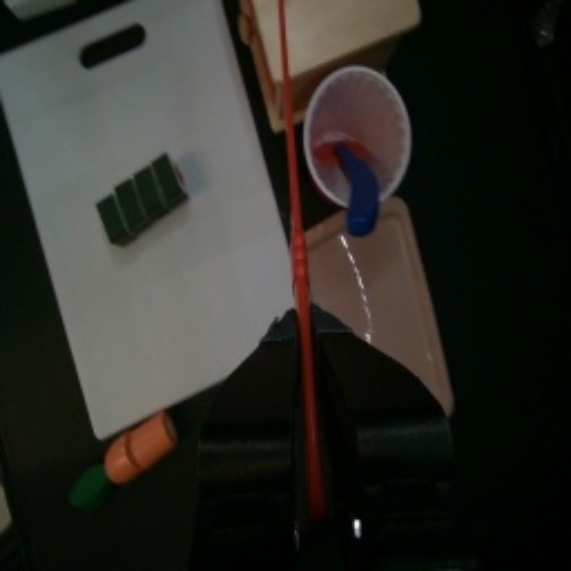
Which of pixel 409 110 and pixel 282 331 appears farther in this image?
pixel 409 110

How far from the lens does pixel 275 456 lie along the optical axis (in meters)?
0.071

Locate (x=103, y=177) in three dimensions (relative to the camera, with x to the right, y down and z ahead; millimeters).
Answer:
(-233, -103, 438)

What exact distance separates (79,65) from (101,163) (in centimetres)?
10.1

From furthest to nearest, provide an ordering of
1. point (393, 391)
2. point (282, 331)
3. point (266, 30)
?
point (266, 30) → point (282, 331) → point (393, 391)

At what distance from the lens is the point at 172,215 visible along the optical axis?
16.98 inches

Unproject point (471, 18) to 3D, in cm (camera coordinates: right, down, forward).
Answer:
(24.2, -26.4, 45.5)

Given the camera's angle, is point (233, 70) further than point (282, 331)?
Yes

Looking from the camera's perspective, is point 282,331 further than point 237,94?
No

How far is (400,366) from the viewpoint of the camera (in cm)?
9.0

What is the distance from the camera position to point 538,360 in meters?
0.412

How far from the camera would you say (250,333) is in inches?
16.55

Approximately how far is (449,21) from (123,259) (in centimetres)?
47.9

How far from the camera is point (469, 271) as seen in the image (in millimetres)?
424

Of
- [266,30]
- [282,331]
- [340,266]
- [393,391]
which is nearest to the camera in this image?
[393,391]

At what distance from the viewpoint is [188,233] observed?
429 millimetres

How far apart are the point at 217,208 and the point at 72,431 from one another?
0.866 feet

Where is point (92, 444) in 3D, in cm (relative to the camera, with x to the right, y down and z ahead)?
(-23.1, 14.1, 40.9)

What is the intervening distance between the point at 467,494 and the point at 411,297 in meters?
0.179

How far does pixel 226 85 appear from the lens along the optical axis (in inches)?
17.57

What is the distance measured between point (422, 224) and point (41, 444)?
1.642ft

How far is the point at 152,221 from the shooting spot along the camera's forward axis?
1.361ft

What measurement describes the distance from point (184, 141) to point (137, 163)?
6.3 cm
